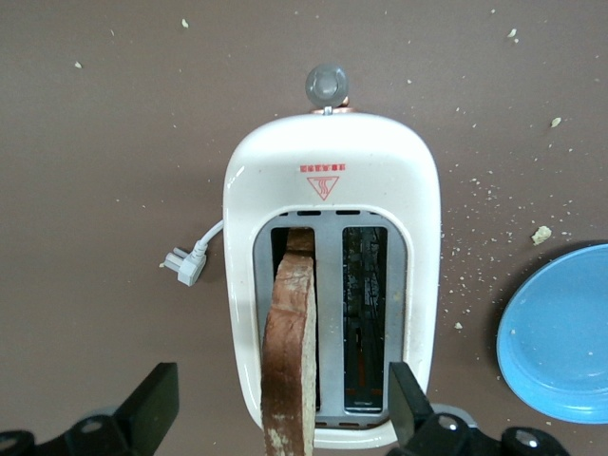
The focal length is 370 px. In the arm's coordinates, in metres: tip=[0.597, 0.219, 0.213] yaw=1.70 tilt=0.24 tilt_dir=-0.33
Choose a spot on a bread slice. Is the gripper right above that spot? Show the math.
Bread slice: pixel (289, 356)
Going straight down, the gripper lands at: (283, 371)
Gap right in the picture ≈ 0.002 m
Gap up in the picture ≈ 0.009 m
Picture right, in the arm's axes = (cos(yaw), sin(yaw)) = (cos(1.70), sin(1.70)) = (-0.129, 0.992)
Picture up, in the arm's axes = (-sin(yaw), cos(yaw)) = (-0.992, -0.129)
Move = gap right × picture right + gap up × picture up = 0.002 × (-0.129, 0.992) + 0.009 × (-0.992, -0.129) = (-0.009, 0.001) m
Target = tip + move = (0.597, 0.219) + (-0.009, 0.001) = (0.588, 0.220) m
Distance to move = √((-0.009)² + 0.001²) = 0.009 m
Lined up (within 0.02 m)? 0.009 < 0.02, so yes
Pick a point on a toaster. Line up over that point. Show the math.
Toaster: pixel (329, 275)
Going straight down, the gripper lands at: (283, 371)
Gap right in the picture ≈ 0.016 m
Gap up in the picture ≈ 0.018 m
Picture right, in the arm's axes = (cos(yaw), sin(yaw)) = (cos(1.70), sin(1.70)) = (-0.129, 0.992)
Picture up, in the arm's axes = (-sin(yaw), cos(yaw)) = (-0.992, -0.129)
Move = gap right × picture right + gap up × picture up = 0.016 × (-0.129, 0.992) + 0.018 × (-0.992, -0.129) = (-0.020, 0.014) m
Target = tip + move = (0.597, 0.219) + (-0.020, 0.014) = (0.577, 0.233) m
Distance to move = √((-0.020)² + 0.014²) = 0.024 m
Lined up before moving (within 0.02 m)? 0.024 ≥ 0.02, so no
